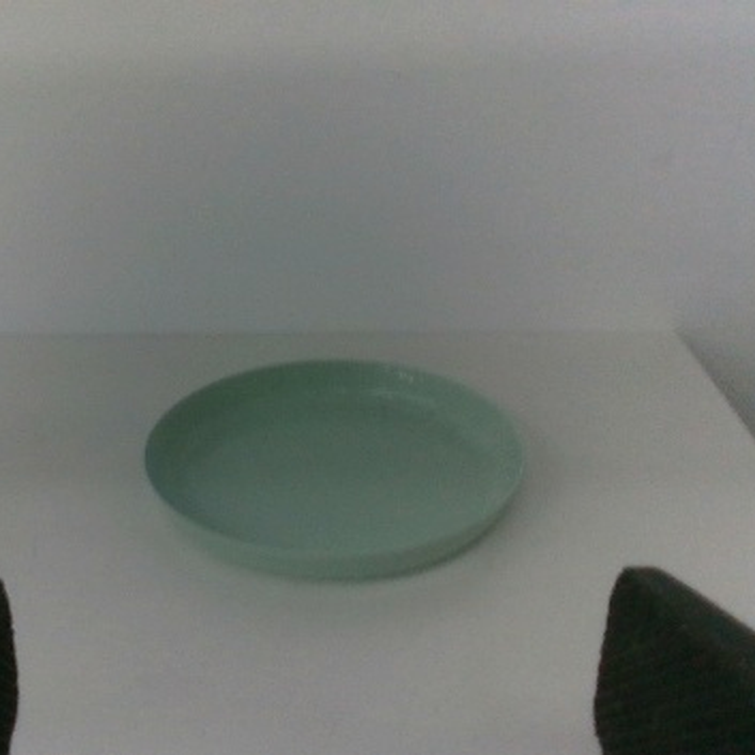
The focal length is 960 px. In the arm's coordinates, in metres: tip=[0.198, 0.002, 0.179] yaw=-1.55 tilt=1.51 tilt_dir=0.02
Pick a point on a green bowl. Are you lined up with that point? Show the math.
Green bowl: at (334, 467)
Where the gripper would land if lowered straight down: below the picture
Offset right in the picture: about 0.027 m
Offset up in the picture: about 0.342 m
Picture right, in the arm's axes = (cos(yaw), sin(yaw)) = (cos(-1.55), sin(-1.55)) = (0.021, -1.000)
Picture up, in the arm's axes = (-sin(yaw), cos(yaw)) = (1.000, 0.021)
Move = offset right * picture right + offset up * picture up = 0.027 * (0.021, -1.000) + 0.342 * (1.000, 0.021) = (0.343, -0.020) m
New position = tip + move = (0.198, 0.002) + (0.343, -0.020) = (0.541, -0.018) m
Distance to move = sqrt(0.343^2 + (-0.020)^2) = 0.344 m
Lined up (within 0.02 m)? 0.344 >= 0.02, so no
